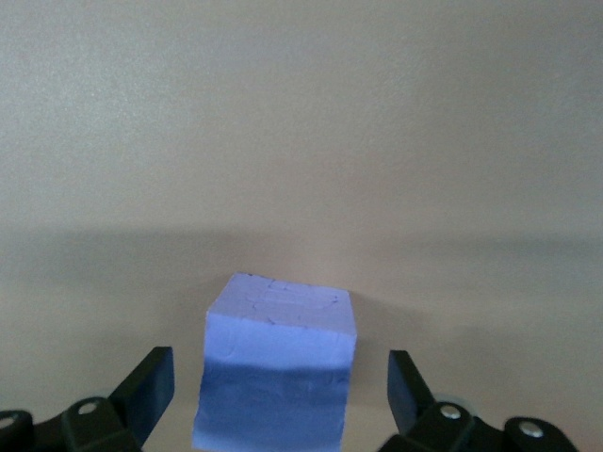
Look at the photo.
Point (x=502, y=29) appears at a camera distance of 17 centimetres.
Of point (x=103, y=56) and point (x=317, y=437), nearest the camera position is point (x=317, y=437).
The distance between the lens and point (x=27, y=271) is 20 centimetres.
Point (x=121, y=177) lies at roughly 19 centimetres from the camera.
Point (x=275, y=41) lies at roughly 18 centimetres from the camera.
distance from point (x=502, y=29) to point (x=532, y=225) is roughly 10 centimetres
